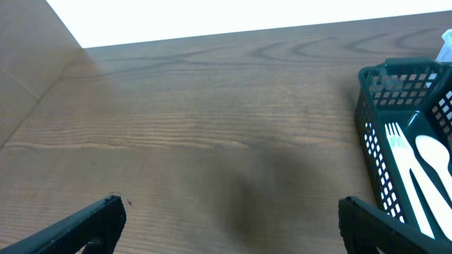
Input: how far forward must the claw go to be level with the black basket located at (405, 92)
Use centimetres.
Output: The black basket located at (405, 92) is 26 cm ahead.
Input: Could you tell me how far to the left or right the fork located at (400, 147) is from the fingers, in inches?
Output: 10 in right, more or less.
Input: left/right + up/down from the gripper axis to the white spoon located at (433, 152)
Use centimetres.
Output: To center the white spoon located at (433, 152) on the tool axis, the gripper moves 29 cm right and 10 cm down.
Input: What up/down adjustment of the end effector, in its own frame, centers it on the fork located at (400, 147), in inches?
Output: For the arm to point straight at the fork located at (400, 147), its up/down shift in gripper coordinates is 4 in down.
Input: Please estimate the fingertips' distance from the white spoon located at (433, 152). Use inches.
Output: Around 14 in to the white spoon located at (433, 152).
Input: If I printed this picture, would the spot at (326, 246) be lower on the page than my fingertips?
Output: Yes.
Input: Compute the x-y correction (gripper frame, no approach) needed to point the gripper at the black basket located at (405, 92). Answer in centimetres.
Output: To center the black basket located at (405, 92) on the tool axis, the gripper moves 27 cm right and 3 cm down.
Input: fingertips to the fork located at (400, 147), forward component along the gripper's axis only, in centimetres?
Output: About 21 cm along the axis.
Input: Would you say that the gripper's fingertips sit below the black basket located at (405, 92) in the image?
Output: Yes.
